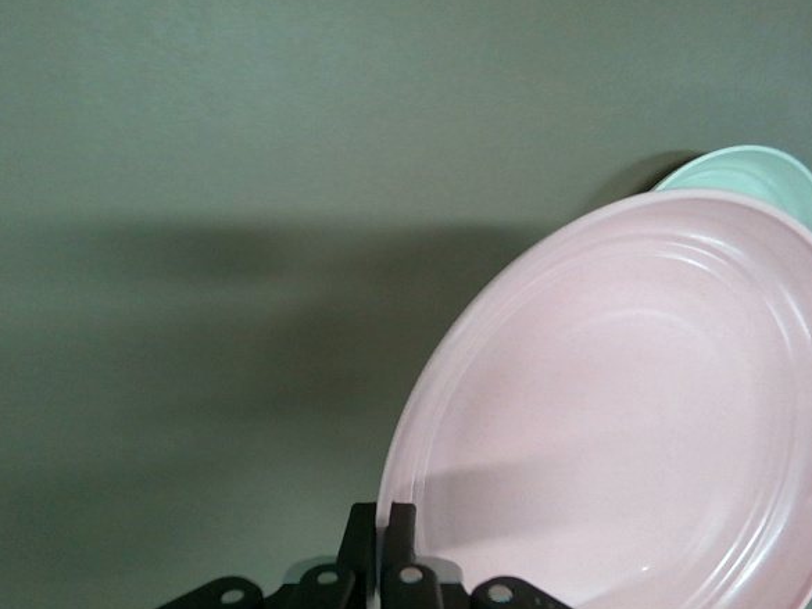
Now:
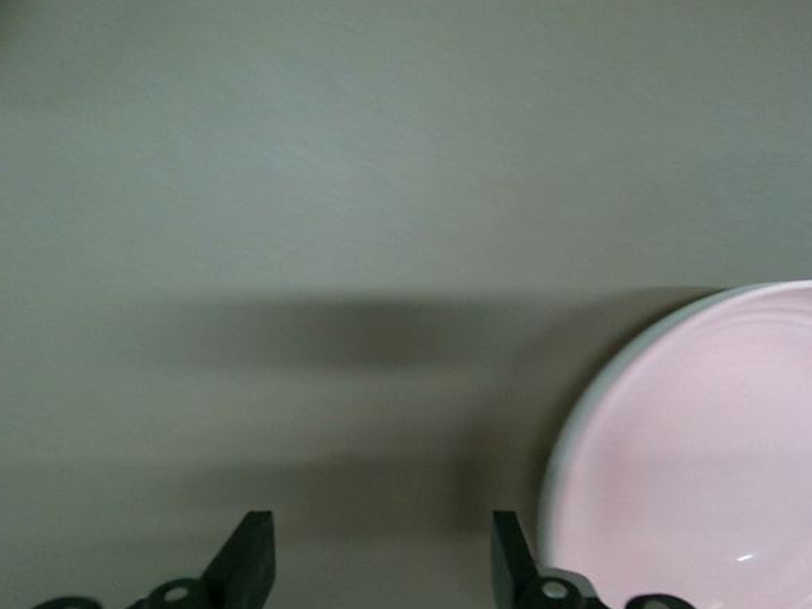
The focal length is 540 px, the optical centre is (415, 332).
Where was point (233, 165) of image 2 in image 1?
[398, 40]
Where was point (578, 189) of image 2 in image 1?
[618, 73]
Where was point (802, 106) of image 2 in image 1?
[758, 21]
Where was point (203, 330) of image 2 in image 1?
[371, 164]
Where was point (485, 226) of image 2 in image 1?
[559, 97]
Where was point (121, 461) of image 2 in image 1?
[309, 261]
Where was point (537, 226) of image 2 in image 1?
[591, 98]
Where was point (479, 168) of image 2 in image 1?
[559, 53]
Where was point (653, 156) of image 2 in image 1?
[666, 52]
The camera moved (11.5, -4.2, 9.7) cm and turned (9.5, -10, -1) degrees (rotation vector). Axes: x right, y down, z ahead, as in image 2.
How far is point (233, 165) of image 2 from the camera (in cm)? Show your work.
Match in image 1: (398, 40)
Lens distortion: small
Corrected for the turn = (398, 40) rotated by (-9.5, 10, 1) degrees = (495, 146)
Parallax in x = 495 - 233 = 262 px
Pixels from centre = 495 - 415 = 80 px
Depth = (focal length * move right - pixels from centre * move ahead) / parallax = (540 * 11.5 - 80 * 9.7) / 262 = (6210 - 776) / 262 = 5434 / 262 = 20.7 cm
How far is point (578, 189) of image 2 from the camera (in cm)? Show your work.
Match in image 1: (618, 73)
Lens distortion: small
Corrected for the turn = (618, 73) rotated by (-9.5, 10, 1) degrees = (721, 164)
Parallax in x = 721 - 578 = 143 px
Pixels from centre = 721 - 415 = 306 px
Depth = (focal length * move right - pixels from centre * move ahead) / parallax = (540 * 11.5 - 306 * 9.7) / 143 = (6210 - 2968.2) / 143 = 3241.8 / 143 = 22.7 cm
